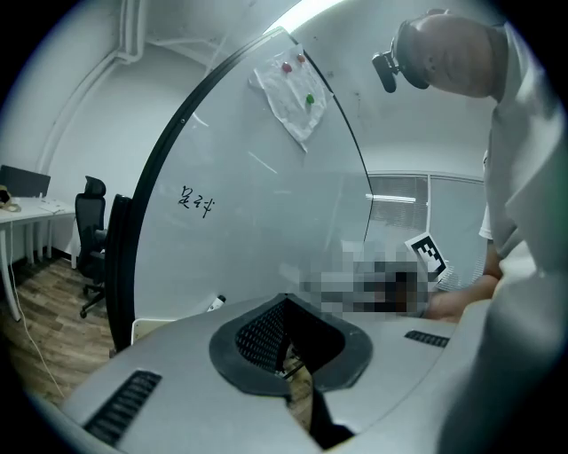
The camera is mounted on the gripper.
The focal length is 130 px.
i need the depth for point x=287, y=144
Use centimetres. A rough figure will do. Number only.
26

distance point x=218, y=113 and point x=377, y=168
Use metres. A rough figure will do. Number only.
2.13

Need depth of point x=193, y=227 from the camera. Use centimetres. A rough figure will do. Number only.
16

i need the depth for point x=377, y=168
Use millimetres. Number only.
1589

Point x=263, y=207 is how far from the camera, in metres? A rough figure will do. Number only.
0.24

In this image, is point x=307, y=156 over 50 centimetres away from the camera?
Nope.

